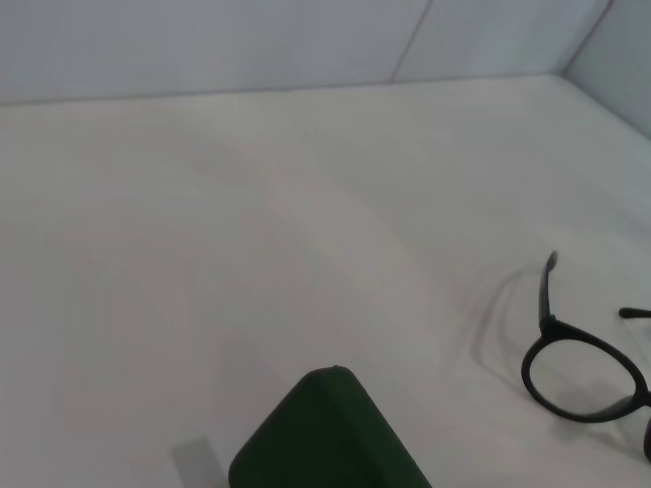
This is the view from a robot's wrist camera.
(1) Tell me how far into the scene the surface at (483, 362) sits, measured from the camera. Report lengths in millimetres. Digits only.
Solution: 369
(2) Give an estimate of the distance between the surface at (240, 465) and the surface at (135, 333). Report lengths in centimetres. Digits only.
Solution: 8.3
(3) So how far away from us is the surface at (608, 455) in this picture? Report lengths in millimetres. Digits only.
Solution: 351
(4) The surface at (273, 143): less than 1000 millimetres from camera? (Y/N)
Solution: Y.
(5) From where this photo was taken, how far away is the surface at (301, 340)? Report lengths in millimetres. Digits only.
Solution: 328
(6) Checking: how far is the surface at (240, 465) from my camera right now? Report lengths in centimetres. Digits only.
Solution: 24.8
